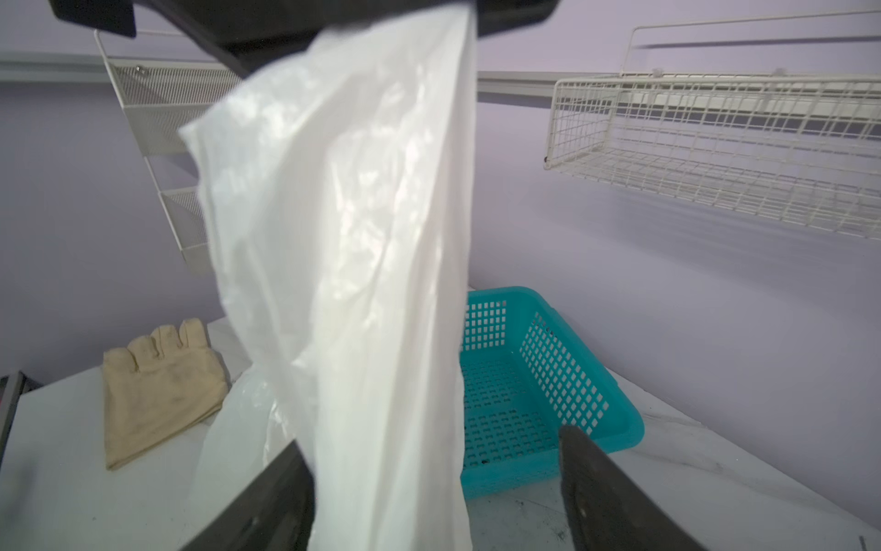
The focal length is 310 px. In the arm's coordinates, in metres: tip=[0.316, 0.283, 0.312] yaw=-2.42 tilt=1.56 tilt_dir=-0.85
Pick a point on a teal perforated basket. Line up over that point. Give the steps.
Teal perforated basket: at (539, 385)
Going straight down, the gripper lands at: (431, 443)
Error right in the image: about 0.165 m
Error up in the image: about 0.271 m
Image right, in the arm's axes = (cos(yaw), sin(yaw)) = (cos(-2.42), sin(-2.42)) = (-0.751, -0.661)
Image up, in the arm's axes = (-sin(yaw), cos(yaw)) = (0.661, -0.751)
Move = error right * image right + error up * image up = 0.165 * (-0.751, -0.661) + 0.271 * (0.661, -0.751) = (0.055, -0.313) m
New position = tip + move = (0.316, 0.283) + (0.055, -0.313) = (0.371, -0.030) m
Length of the move = sqrt(0.055^2 + (-0.313)^2) = 0.318 m
Lined up to begin with (within 0.02 m)? 0.318 >= 0.02, so no
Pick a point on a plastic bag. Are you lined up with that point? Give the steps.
Plastic bag: at (331, 152)
Going straight down, the gripper lands at: (431, 443)
Error right in the image: about -0.020 m
Error up in the image: about -0.002 m
Image right, in the arm's axes = (cos(yaw), sin(yaw)) = (cos(-2.42), sin(-2.42)) = (-0.751, -0.661)
Image up, in the arm's axes = (-sin(yaw), cos(yaw)) = (0.661, -0.751)
Move = error right * image right + error up * image up = -0.020 * (-0.751, -0.661) + (-0.002) * (0.661, -0.751) = (0.014, 0.015) m
New position = tip + move = (0.316, 0.283) + (0.014, 0.015) = (0.330, 0.298) m
Length of the move = sqrt(0.014^2 + 0.015^2) = 0.021 m
Lined up (within 0.02 m)? 0.021 >= 0.02, so no
